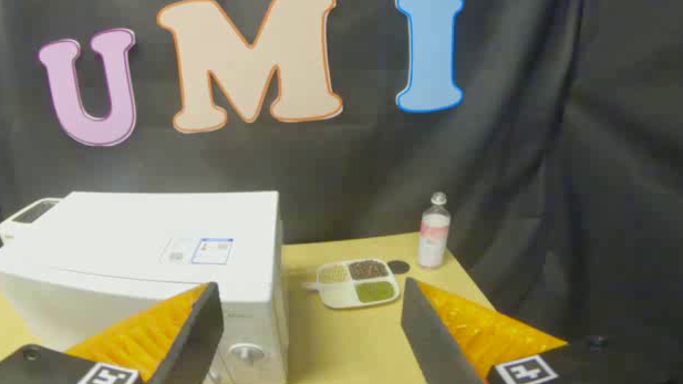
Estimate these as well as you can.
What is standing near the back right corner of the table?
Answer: A clear bottle with a label
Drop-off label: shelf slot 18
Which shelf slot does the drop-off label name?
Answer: Slot 18
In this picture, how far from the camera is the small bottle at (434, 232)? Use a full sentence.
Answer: The z-distance from the camera to the small bottle at (434, 232) is 72.5 cm.
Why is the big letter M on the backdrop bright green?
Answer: The letter M isn't green; it is tan with an orange-brown edge.
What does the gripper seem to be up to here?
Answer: Possibly reaching toward the tabletop items
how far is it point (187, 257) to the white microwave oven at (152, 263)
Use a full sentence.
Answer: The Euclidean distance from point (187, 257) to the white microwave oven at (152, 263) measures 5.0 cm.
